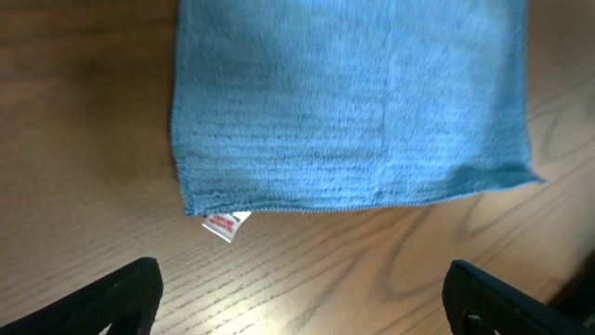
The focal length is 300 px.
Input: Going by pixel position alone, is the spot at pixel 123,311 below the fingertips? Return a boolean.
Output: true
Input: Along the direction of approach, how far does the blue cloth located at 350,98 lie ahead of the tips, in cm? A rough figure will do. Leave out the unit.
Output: 15
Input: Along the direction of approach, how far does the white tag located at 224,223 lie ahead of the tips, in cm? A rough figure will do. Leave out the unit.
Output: 8
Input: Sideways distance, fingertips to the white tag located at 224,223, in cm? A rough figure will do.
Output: left by 5
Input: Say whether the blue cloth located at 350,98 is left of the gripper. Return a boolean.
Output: false
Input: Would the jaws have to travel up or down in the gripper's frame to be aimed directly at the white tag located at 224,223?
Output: down
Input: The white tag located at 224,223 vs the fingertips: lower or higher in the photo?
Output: higher
